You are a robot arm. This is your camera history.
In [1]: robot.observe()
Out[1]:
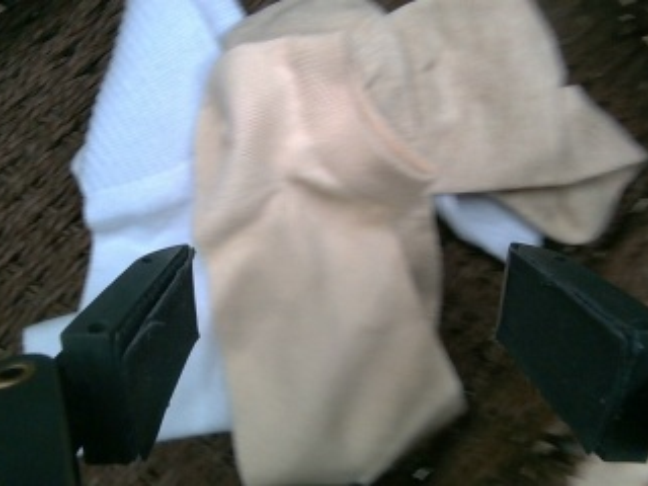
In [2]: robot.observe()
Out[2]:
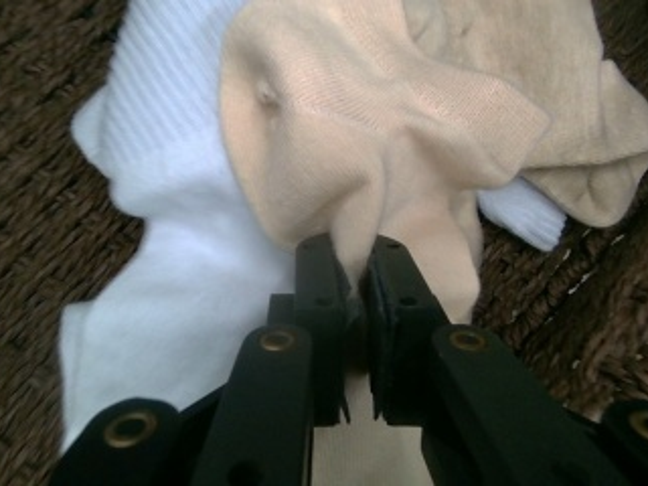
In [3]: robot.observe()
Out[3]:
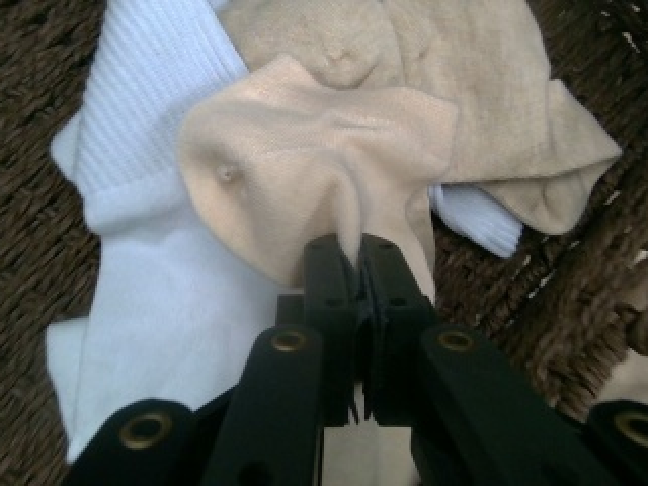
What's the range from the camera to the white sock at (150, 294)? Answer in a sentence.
The distance from the camera to the white sock at (150, 294) is 14.9 centimeters.
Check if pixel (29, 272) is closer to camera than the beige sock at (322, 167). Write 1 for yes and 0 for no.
0
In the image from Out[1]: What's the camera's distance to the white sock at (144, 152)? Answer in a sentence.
In camera coordinates, the white sock at (144, 152) has a depth of 15.2 centimeters.
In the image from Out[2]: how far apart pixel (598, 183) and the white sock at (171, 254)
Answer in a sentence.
Pixel (598, 183) and the white sock at (171, 254) sit about 16.2 centimeters from each other.
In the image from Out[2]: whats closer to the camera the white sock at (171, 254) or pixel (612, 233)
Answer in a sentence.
Comparing how far the white sock at (171, 254) and pixel (612, 233) are from the camera, the nearer is the white sock at (171, 254).
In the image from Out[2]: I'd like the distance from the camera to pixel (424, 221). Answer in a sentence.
Along the camera's viewing axis, pixel (424, 221) is 13.5 centimeters out.
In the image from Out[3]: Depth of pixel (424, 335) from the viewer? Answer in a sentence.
Pixel (424, 335) sits 7.4 centimeters from the camera.
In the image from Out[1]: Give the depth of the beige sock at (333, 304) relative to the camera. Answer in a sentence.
Seen from the camera, the beige sock at (333, 304) lies at a depth of 15.8 centimeters.
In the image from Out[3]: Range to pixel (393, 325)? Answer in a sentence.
Along the camera's viewing axis, pixel (393, 325) is 7.9 centimeters out.
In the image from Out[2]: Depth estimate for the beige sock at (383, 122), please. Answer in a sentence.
The beige sock at (383, 122) is at a depth of 11.5 centimeters.
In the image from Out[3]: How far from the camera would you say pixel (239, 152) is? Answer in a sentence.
Along the camera's viewing axis, pixel (239, 152) is 10.9 centimeters out.
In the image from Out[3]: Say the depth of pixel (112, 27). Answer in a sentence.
The camera is separated from pixel (112, 27) by 13.9 centimeters.
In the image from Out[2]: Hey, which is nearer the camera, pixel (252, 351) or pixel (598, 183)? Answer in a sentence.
Comparing how far pixel (252, 351) and pixel (598, 183) are from the camera, the nearer is pixel (252, 351).
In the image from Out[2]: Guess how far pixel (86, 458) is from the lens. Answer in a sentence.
By my estimate, pixel (86, 458) is 5.1 centimeters from the camera.
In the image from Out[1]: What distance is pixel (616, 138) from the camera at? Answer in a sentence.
Seen from the camera, pixel (616, 138) lies at a depth of 17.9 centimeters.
